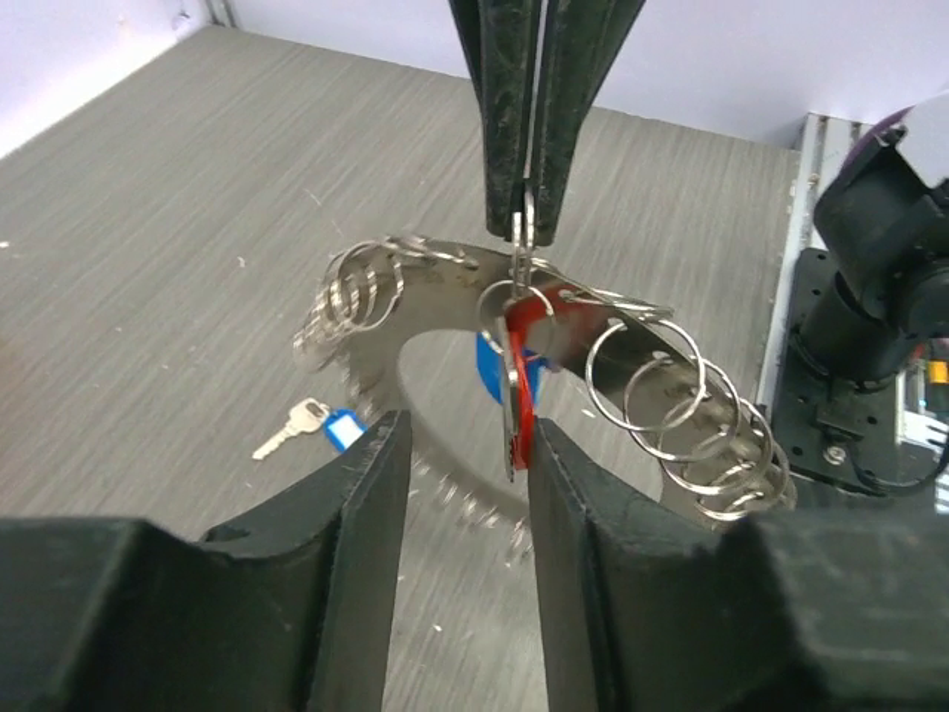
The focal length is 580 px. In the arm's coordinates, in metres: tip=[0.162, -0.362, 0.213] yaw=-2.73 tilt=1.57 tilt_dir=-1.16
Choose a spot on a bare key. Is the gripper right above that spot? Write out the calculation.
Bare key: pixel (307, 416)
Where the gripper would land: (481, 631)
Offset right in the picture ≈ -0.112 m
Offset up in the picture ≈ 0.130 m
Picture right, in the arm's axes = (cos(yaw), sin(yaw)) = (cos(-2.73), sin(-2.73)) = (-0.916, -0.400)
Picture up, in the arm's axes = (-sin(yaw), cos(yaw)) = (0.400, -0.916)
Move = offset right × picture right + offset up × picture up = -0.112 × (-0.916, -0.400) + 0.130 × (0.400, -0.916) = (0.155, -0.074) m
Goal = tip + move = (0.162, -0.362) + (0.155, -0.074) = (0.317, -0.436) m
Distance to move = √(0.155² + (-0.074)²) = 0.172 m
Lined up (within 0.02 m)? 0.172 ≥ 0.02, so no
